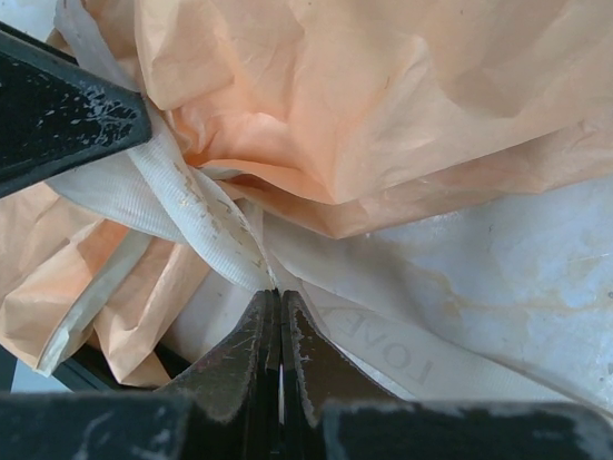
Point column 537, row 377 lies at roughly 15.4 cm from the camera.
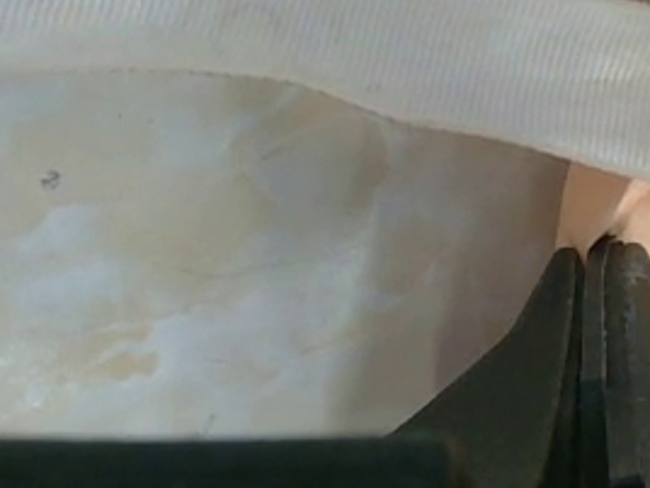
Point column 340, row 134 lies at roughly 15.7 cm from the camera.
